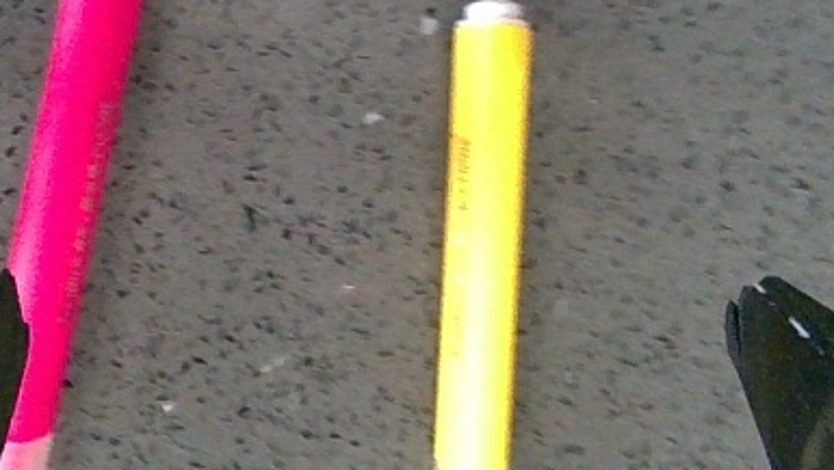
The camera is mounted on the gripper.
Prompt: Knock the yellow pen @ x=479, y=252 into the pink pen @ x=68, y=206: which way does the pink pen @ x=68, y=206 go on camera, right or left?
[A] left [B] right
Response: [A] left

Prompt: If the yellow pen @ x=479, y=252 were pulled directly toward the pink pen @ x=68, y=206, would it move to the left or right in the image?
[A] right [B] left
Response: [B] left

